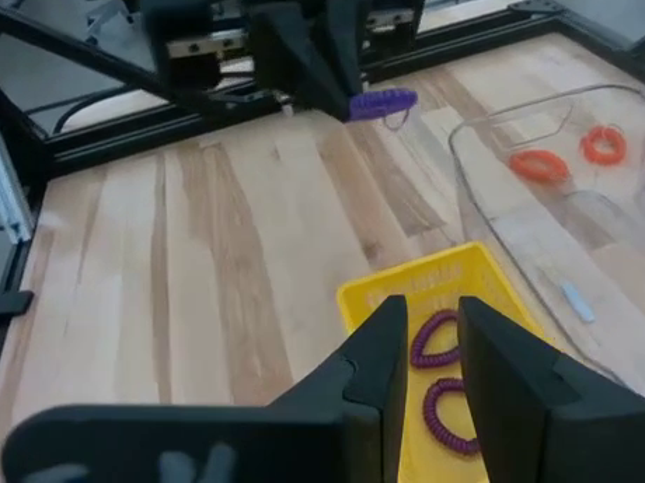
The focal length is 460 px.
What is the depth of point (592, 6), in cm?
285.0
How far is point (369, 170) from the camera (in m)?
0.496
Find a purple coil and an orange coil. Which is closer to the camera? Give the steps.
Purple coil: at (466, 447), depth ≈ 28.3 cm
Orange coil: at (603, 133), depth ≈ 48.9 cm
Comparison: 28.3 < 48.9
Closer to the camera: purple coil
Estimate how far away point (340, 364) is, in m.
0.071
